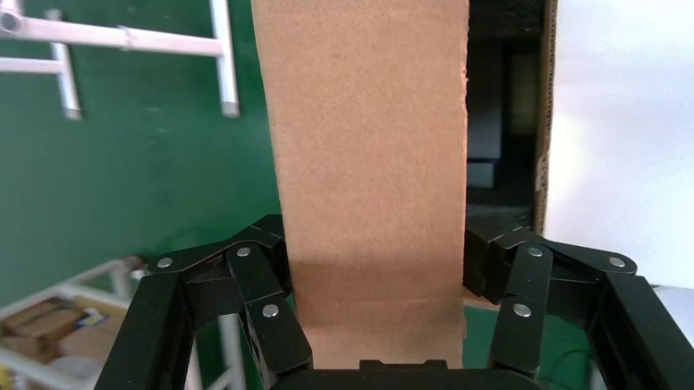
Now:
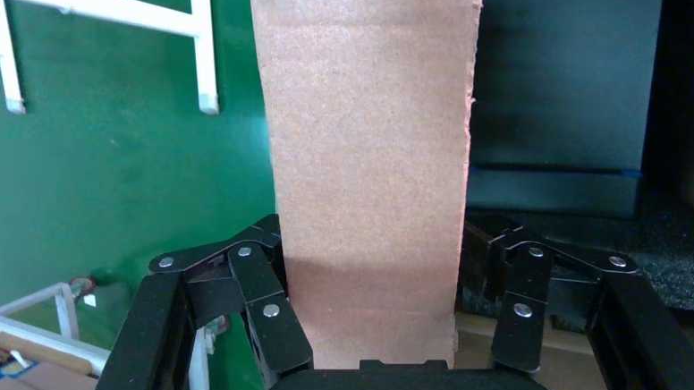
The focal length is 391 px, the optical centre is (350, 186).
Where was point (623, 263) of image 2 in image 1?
on the gripper
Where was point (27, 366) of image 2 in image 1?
[101, 318]
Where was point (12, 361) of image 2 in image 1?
[89, 316]
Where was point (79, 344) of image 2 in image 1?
hidden
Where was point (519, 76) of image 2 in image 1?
hidden
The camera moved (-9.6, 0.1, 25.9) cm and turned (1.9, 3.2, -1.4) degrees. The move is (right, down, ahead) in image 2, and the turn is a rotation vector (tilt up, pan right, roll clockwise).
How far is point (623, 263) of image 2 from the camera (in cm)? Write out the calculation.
Same point in image 1: it moves with the camera, so can't triangulate
Estimated depth ≈ 11.3 cm
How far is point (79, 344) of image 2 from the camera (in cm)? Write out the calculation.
Same point in image 1: hidden, so can't triangulate
Estimated depth ≈ 118.3 cm
